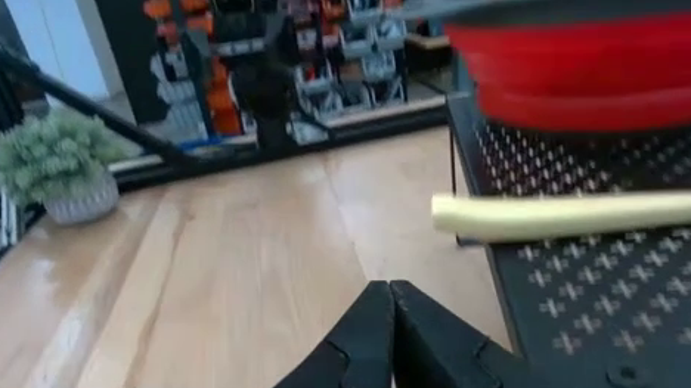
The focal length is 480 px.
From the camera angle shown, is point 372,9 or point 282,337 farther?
point 372,9

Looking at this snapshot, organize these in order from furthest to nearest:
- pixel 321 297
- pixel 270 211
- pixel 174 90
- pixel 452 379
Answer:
pixel 174 90 → pixel 270 211 → pixel 321 297 → pixel 452 379

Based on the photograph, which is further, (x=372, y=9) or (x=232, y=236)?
(x=372, y=9)

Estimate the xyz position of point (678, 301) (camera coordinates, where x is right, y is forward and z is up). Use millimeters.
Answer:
(99, 140, -32)

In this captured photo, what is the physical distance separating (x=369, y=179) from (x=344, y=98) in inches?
74.38

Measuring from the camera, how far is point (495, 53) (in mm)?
252

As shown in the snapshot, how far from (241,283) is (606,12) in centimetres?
35.5

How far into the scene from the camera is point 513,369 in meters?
0.063

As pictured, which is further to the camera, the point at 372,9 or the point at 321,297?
the point at 372,9

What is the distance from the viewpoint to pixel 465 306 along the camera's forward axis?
0.365 m

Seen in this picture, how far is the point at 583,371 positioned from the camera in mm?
121

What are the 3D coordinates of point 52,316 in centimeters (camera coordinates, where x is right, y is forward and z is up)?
(-28.0, 44.3, -11.7)

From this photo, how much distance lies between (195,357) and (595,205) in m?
0.301

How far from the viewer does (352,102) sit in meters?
2.475

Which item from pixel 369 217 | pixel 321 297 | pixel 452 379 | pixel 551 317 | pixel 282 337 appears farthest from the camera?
pixel 369 217

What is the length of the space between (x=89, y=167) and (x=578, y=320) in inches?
23.94

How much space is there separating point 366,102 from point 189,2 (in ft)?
3.494

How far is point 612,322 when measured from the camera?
0.447ft

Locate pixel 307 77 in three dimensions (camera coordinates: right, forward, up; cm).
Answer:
(-18.9, 240.9, 57.8)

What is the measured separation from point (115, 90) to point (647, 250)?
5384 mm

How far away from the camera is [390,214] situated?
528mm

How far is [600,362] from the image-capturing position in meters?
0.123

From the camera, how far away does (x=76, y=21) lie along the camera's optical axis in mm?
4586
